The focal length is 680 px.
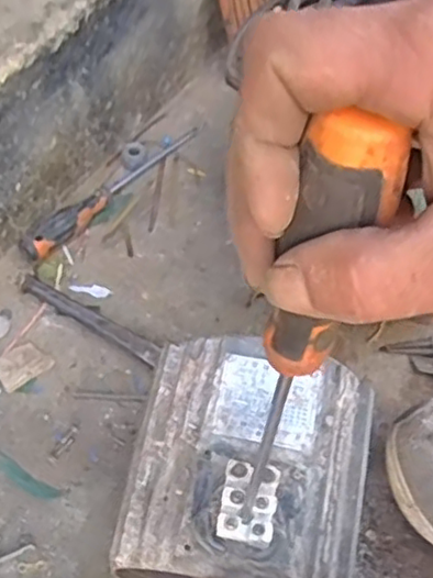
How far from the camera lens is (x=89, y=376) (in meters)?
0.616

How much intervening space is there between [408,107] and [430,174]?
2.0cm

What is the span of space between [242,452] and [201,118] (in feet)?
1.683

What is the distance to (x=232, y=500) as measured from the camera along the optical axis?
1.230 ft

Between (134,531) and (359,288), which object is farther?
(134,531)

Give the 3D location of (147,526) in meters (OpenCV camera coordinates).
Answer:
(-0.042, 0.147, 0.401)

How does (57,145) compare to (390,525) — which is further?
(57,145)

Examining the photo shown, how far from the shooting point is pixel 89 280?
0.677 metres

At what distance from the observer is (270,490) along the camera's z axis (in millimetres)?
381

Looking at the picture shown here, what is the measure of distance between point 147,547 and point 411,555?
0.899 ft

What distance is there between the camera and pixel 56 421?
0.589 metres

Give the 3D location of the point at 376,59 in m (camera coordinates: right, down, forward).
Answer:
(0.037, -0.053, 0.176)

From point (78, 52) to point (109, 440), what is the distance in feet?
1.158

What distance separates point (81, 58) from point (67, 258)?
0.602ft

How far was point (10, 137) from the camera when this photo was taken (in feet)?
2.023

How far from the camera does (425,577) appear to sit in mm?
554

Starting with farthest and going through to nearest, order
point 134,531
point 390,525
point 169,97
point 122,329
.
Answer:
point 169,97 → point 122,329 → point 390,525 → point 134,531

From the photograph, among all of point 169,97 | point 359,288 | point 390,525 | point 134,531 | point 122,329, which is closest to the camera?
point 359,288

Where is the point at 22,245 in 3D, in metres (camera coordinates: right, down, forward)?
(-0.190, -0.040, 0.663)

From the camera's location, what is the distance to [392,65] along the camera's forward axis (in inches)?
6.91

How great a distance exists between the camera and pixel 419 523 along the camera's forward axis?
55.5cm

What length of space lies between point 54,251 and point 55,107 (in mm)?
135

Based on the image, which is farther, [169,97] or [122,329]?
[169,97]
